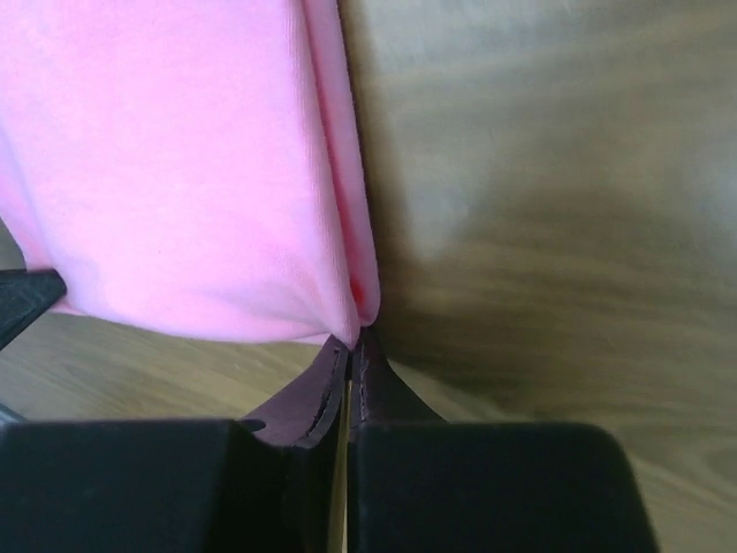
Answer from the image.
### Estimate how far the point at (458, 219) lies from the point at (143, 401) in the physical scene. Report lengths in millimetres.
260

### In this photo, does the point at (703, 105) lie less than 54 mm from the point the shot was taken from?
No

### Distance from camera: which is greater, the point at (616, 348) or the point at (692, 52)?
point at (616, 348)

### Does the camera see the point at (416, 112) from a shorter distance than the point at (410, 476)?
No

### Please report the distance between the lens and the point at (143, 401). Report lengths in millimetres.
290

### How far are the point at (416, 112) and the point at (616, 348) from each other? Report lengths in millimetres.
74

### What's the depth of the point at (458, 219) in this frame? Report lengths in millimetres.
115

